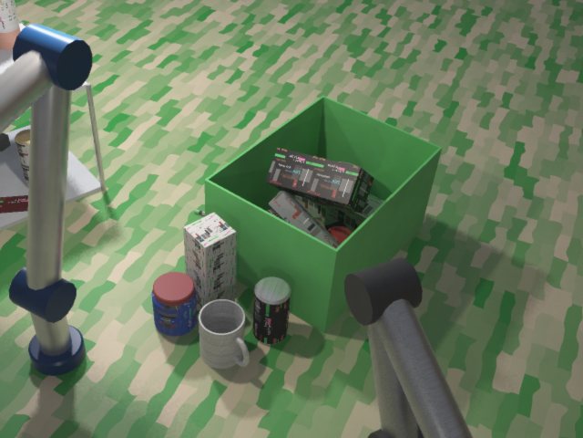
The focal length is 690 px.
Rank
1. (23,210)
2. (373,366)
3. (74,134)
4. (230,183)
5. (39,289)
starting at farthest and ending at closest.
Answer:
(74,134) > (23,210) > (230,183) > (39,289) > (373,366)

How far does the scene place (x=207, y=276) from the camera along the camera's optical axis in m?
1.268

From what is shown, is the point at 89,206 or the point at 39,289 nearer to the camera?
the point at 39,289

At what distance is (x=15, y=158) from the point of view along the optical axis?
165.5 cm

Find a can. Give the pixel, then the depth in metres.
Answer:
(271, 310), 1.238 metres

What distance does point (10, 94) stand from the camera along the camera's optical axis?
0.895m

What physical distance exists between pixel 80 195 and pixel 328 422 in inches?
30.55

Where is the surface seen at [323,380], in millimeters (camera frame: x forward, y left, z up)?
(1256, -58, -291)

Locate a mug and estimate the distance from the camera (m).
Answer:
[222, 344], 1.212 m

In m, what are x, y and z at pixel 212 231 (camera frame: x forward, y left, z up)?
(1.249, 0.142, -0.022)

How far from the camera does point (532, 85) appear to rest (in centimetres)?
209.9

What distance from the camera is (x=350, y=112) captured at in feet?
5.033

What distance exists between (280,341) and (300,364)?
0.196 ft

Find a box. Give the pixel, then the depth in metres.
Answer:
(301, 218), 1.295 metres

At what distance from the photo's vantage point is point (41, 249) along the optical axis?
1.077 meters

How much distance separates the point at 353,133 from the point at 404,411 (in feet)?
2.506

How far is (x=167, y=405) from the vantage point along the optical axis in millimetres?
1195

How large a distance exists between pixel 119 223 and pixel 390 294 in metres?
0.818

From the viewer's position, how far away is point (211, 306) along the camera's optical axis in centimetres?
125.3

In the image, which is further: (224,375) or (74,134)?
(74,134)
